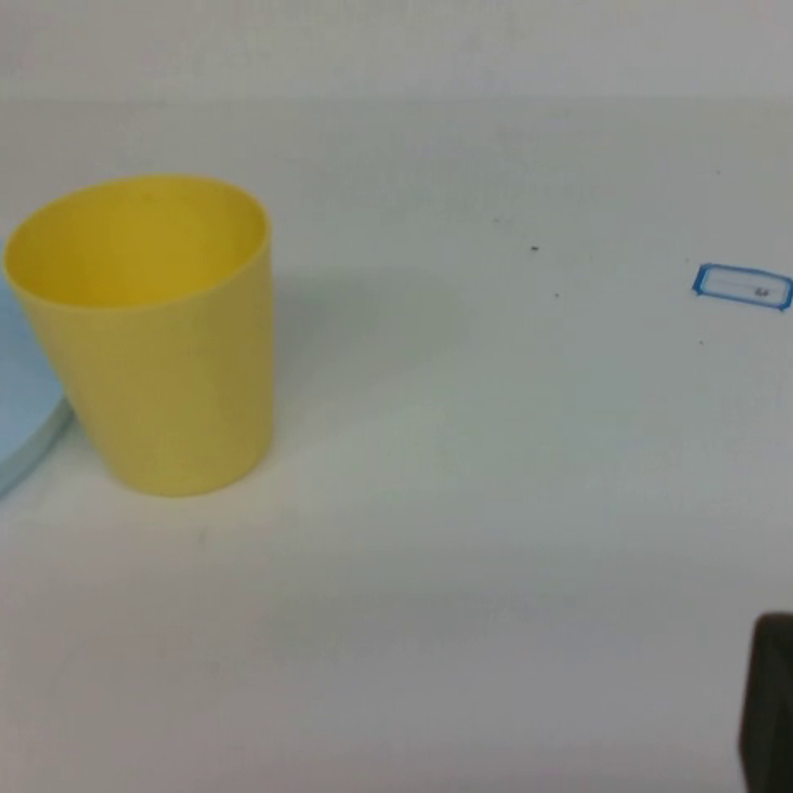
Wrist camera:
the cup at (151, 341) max extent:
104 millimetres.
true width of the cup at (151, 341):
67 millimetres.
the cup at (151, 341) depth estimate:
271 millimetres.
